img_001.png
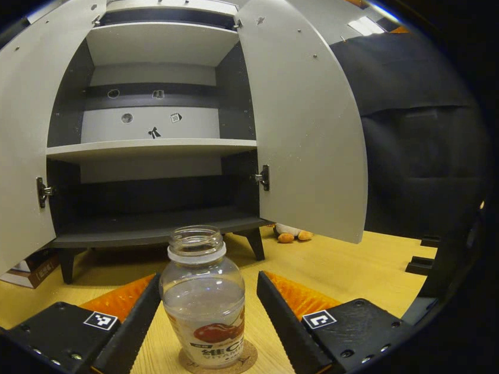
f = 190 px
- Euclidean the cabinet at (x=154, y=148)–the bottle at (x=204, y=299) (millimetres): 295
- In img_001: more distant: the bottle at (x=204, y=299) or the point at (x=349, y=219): point at (x=349, y=219)
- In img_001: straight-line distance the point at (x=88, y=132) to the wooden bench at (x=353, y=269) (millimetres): 829
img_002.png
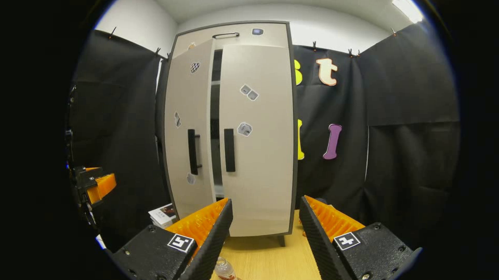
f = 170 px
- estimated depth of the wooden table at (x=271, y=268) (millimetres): 454
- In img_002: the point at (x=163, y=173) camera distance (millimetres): 1184
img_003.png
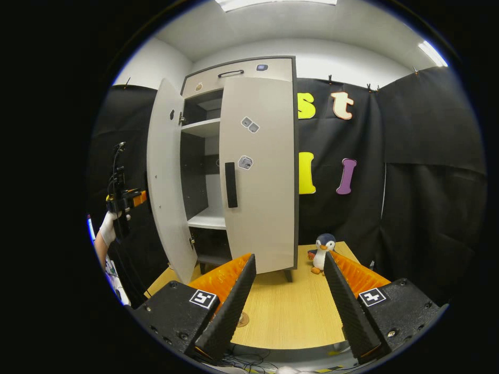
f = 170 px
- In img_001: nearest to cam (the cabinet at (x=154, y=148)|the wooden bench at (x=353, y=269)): cabinet
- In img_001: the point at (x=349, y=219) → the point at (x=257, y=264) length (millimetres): 285
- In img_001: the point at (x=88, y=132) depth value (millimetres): 377
